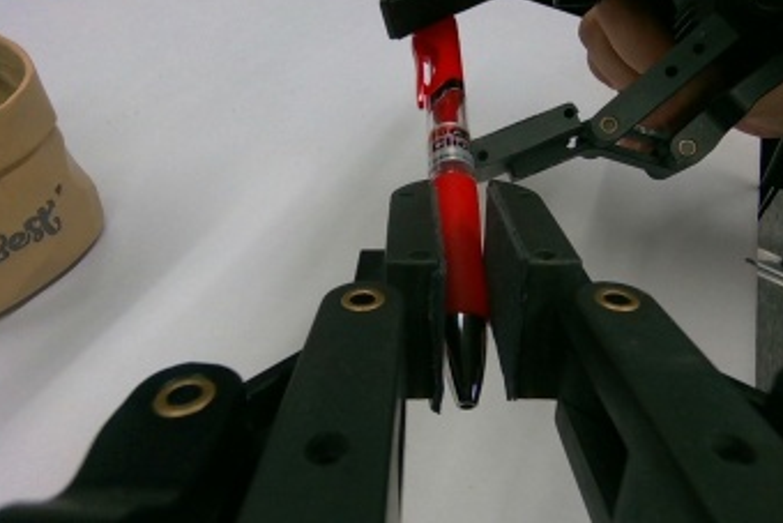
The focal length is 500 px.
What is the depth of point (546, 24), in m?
0.418
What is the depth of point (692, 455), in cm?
4.9
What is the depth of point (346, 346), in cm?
6.5
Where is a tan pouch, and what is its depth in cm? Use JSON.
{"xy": [21, 215], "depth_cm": 17.1}
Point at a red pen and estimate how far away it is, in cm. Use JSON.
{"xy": [434, 40], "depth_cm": 15.8}
